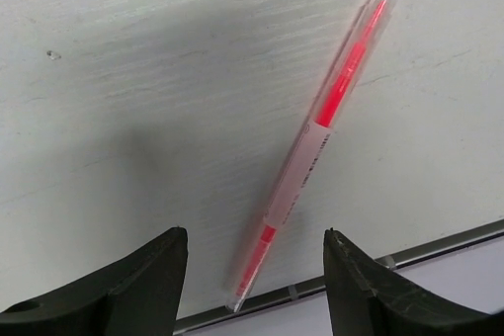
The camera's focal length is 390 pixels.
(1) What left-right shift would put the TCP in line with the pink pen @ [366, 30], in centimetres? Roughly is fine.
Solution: 4 cm to the right
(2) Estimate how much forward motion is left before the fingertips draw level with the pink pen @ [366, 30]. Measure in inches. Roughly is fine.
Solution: 2 in
